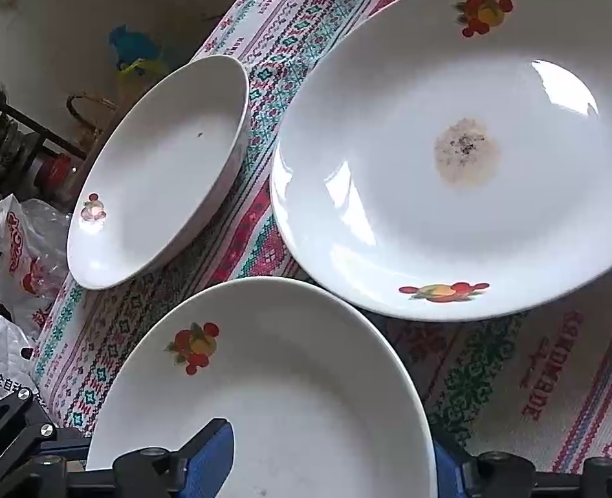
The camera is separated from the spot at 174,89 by 345 mm.
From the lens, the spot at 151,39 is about 1570 mm away.
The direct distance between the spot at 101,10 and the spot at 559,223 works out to 1877 mm.
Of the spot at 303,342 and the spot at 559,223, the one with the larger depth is the spot at 303,342.
